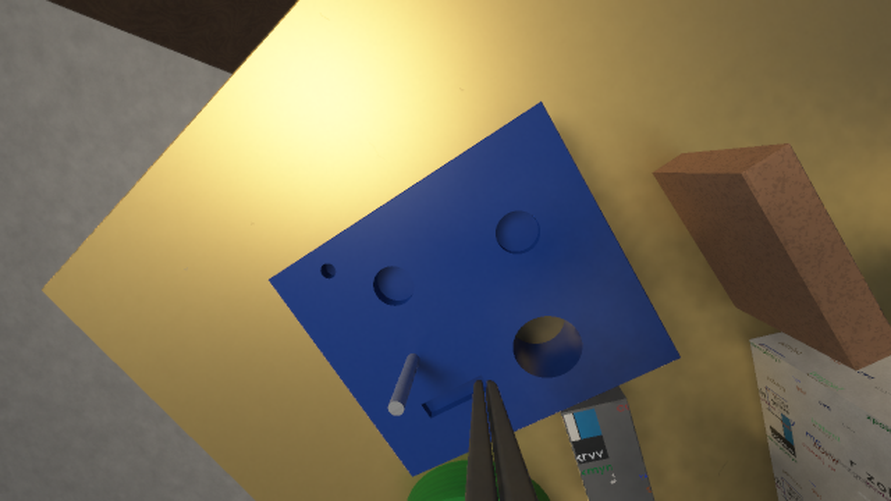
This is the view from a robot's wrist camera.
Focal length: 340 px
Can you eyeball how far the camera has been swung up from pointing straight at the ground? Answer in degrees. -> 14
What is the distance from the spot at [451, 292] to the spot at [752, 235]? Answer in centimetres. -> 11.2
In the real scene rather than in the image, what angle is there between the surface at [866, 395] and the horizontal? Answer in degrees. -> 90
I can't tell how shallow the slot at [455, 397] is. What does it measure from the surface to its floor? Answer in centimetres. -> 0.4
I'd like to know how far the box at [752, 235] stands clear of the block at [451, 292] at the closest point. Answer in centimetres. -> 3.5
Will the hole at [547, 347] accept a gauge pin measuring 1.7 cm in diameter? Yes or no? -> yes
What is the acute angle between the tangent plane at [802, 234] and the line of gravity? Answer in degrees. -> 90
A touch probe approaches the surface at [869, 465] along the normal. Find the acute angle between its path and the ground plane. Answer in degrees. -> 0
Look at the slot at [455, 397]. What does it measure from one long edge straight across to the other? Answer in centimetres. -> 0.9
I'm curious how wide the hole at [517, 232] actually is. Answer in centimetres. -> 1.8
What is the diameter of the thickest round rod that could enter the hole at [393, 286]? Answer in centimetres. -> 1.9
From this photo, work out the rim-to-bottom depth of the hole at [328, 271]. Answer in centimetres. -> 0.6
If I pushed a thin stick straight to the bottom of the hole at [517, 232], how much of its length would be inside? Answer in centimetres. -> 0.5
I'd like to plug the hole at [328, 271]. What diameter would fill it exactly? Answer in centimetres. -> 0.7
